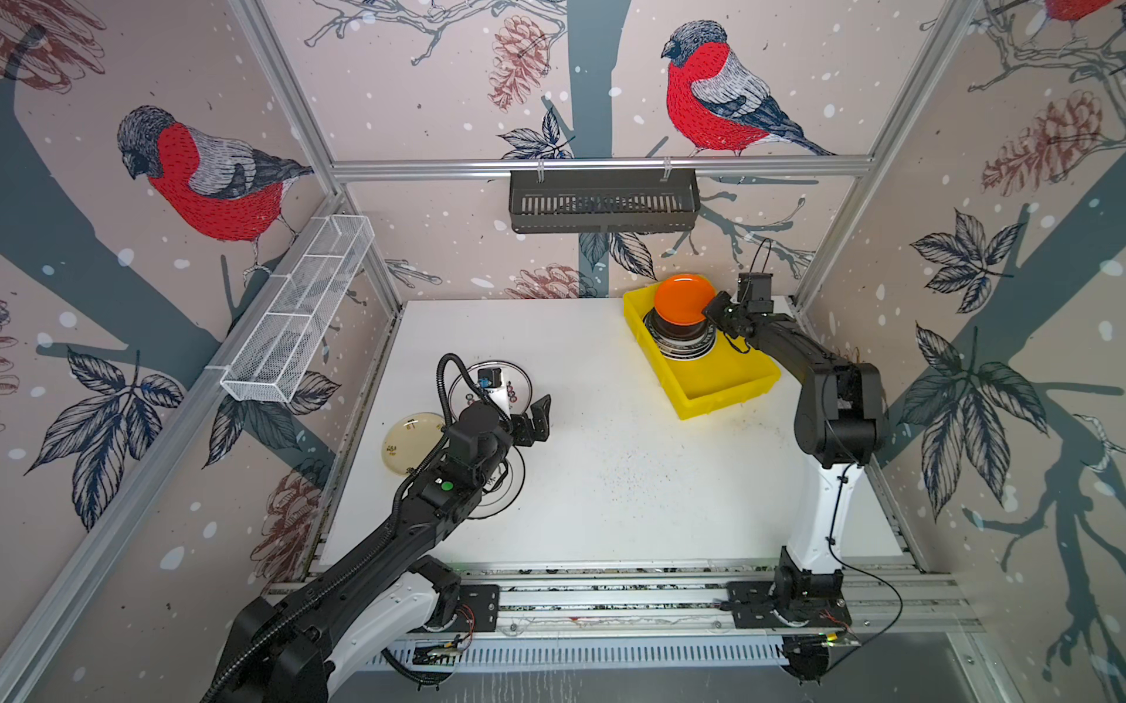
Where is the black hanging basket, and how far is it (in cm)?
(544, 200), 97.2 cm
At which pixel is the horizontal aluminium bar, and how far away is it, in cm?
(865, 168), 95.9 cm
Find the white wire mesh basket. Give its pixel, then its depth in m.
(280, 344), 0.743 m
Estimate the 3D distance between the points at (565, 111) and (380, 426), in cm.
81.7
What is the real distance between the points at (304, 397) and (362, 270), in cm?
39.3
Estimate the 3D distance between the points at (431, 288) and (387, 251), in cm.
15.6
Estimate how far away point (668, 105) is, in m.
0.904
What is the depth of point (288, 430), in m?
0.843
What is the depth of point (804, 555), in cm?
63.7
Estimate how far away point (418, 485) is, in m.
0.583
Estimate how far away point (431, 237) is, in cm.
112.8
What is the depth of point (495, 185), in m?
1.026
